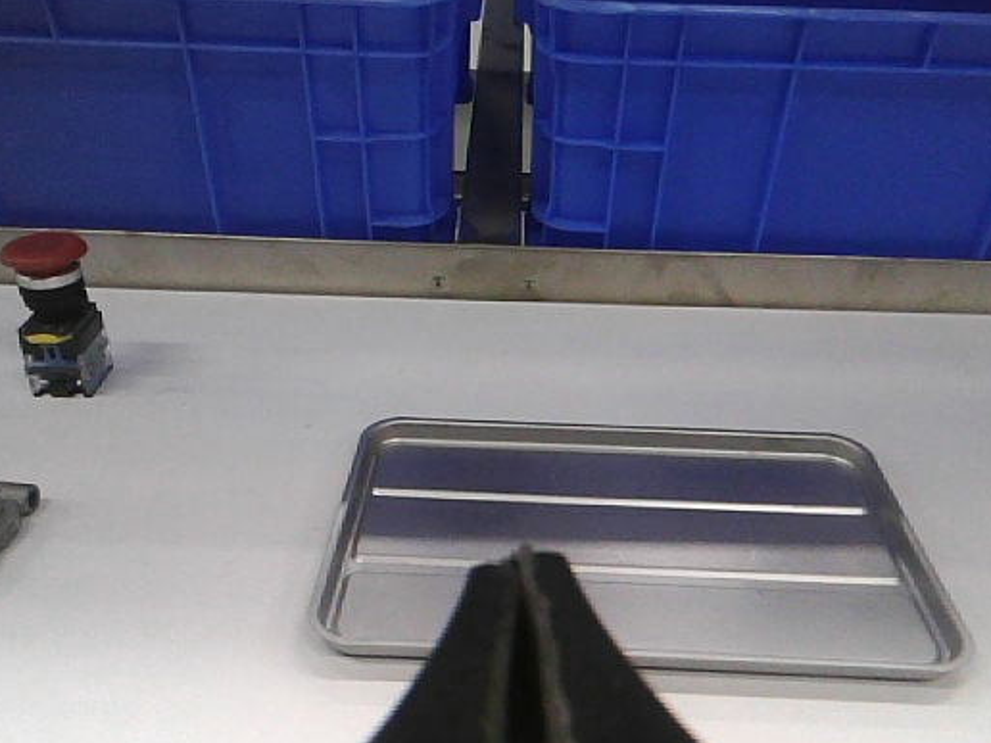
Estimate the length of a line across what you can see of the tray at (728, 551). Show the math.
Real size ≈ 23.8 cm
Edges: (336, 534), (927, 559)
Size in the image = √((927 - 336)² + (559 - 534)²) = 592 px
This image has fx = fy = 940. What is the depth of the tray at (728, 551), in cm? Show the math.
Depth = focal length · real size / size in the image = 940 · 23.8 / 592 = 37.8 cm
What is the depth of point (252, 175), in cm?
56.5
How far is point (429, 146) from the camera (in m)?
0.556
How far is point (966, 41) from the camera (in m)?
0.499
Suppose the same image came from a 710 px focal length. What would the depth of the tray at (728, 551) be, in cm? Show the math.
Depth = focal length · real size / size in the image = 710 · 23.8 / 592 = 28.5 cm
